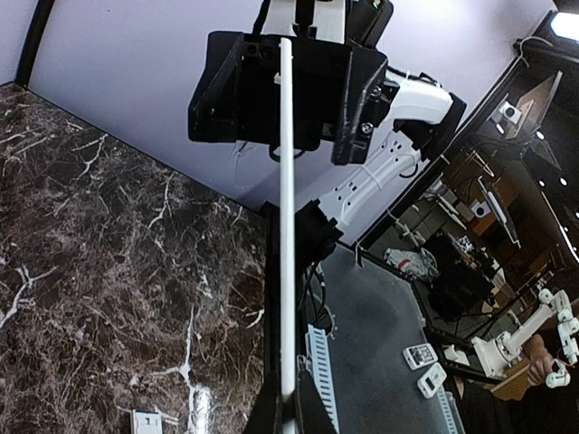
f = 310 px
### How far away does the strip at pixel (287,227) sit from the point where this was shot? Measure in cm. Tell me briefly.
Looking through the camera, the strip at pixel (287,227) is about 10.4 cm away.

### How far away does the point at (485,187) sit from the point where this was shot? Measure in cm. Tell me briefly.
Looking through the camera, the point at (485,187) is about 60.0 cm away.

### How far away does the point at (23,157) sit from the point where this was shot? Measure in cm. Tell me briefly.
Looking through the camera, the point at (23,157) is about 38.6 cm away.

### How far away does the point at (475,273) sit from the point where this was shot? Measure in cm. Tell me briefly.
Looking through the camera, the point at (475,273) is about 289.2 cm away.

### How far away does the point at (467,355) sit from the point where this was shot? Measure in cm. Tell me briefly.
Looking through the camera, the point at (467,355) is about 75.7 cm away.

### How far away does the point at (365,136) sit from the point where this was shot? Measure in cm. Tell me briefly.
Looking through the camera, the point at (365,136) is about 16.7 cm away.

